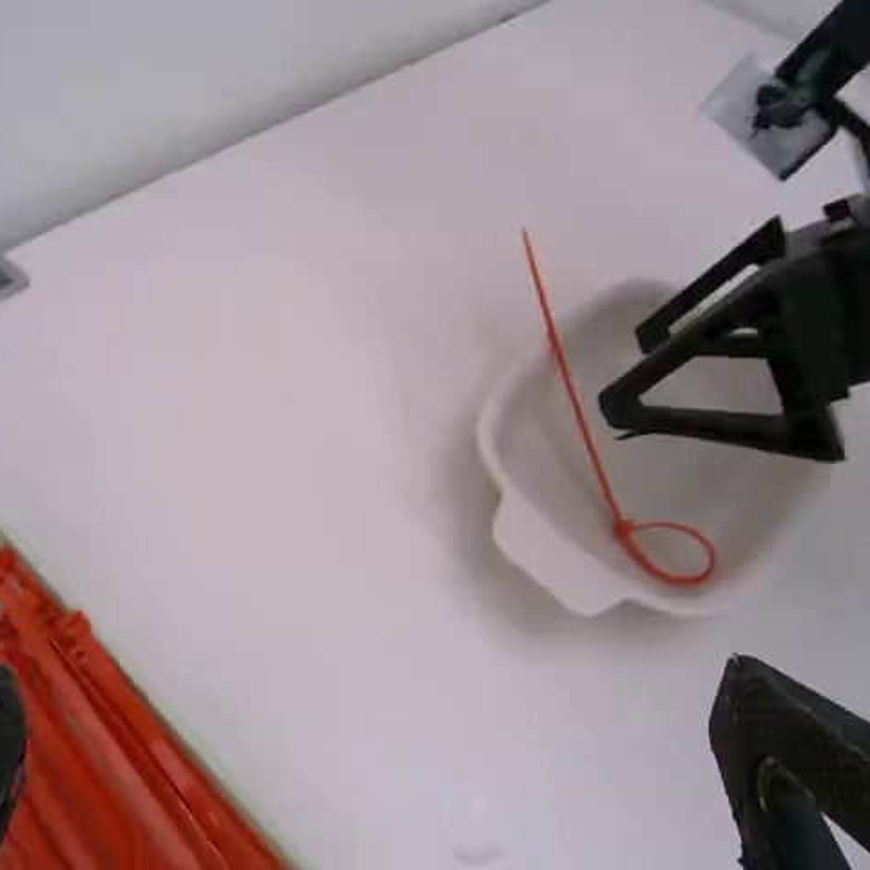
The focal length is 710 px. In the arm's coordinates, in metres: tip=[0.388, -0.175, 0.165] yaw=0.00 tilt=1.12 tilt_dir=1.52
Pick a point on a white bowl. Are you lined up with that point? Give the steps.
White bowl: at (542, 546)
Going straight down, the gripper lands: below the image
Offset right in the image: about 0.089 m
Offset up in the image: about 0.116 m
Image right, in the arm's axes = (cos(yaw), sin(yaw)) = (cos(0.00), sin(0.00)) = (1.000, 0.000)
Image up, in the arm's axes = (-sin(yaw), cos(yaw)) = (0.000, 1.000)
Move = offset right * image right + offset up * image up = 0.089 * (1.000, 0.000) + 0.116 * (0.000, 1.000) = (0.089, 0.116) m
New position = tip + move = (0.388, -0.175) + (0.089, 0.116) = (0.477, -0.059) m
Distance to move = sqrt(0.089^2 + 0.116^2) = 0.146 m
Lined up (within 0.02 m)? 0.146 >= 0.02, so no
